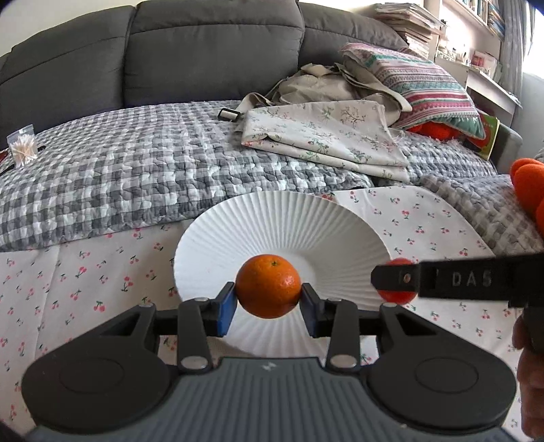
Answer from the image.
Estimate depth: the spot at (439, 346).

About 5.7 centimeters

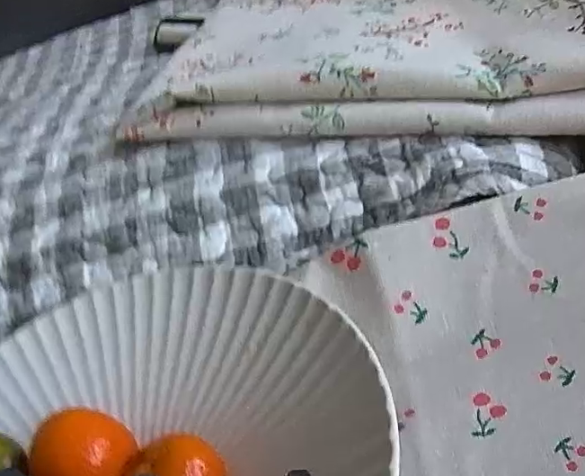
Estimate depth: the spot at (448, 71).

About 31.5 centimeters

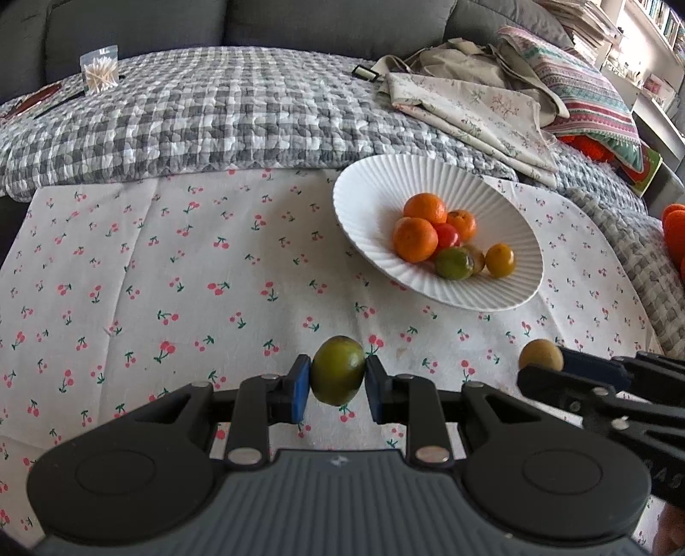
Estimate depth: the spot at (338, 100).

About 37.6 centimeters

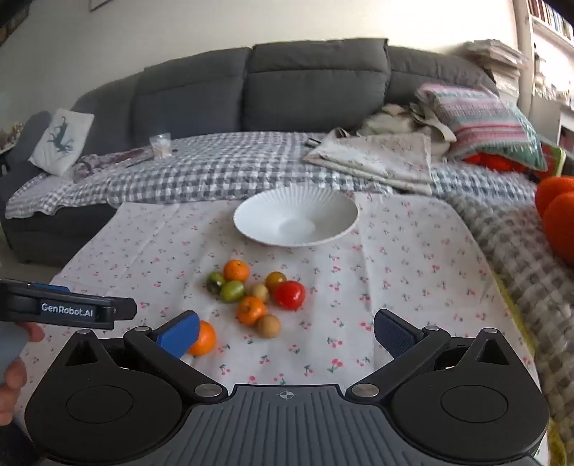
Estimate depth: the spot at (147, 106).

About 99.7 centimeters

